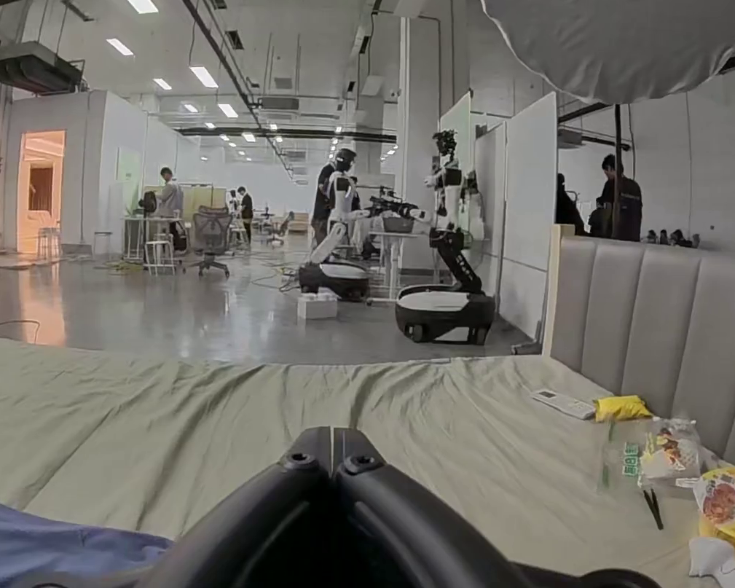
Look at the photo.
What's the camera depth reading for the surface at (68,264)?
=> I'd estimate 5.26 m.
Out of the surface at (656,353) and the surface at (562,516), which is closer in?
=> Should be the surface at (562,516).
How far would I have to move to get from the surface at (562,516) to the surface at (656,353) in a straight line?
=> I'd say 0.45 m.
